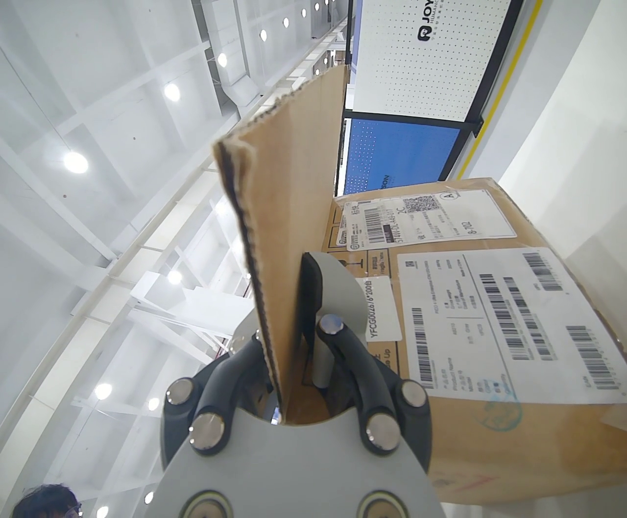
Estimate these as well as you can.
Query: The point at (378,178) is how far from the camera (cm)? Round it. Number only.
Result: 248
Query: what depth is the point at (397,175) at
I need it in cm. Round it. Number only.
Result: 238
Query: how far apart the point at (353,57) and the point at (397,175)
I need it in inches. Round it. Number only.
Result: 44
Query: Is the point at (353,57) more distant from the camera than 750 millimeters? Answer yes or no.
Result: yes
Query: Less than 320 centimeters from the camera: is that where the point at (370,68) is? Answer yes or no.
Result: yes
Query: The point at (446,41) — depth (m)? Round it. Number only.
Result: 1.44
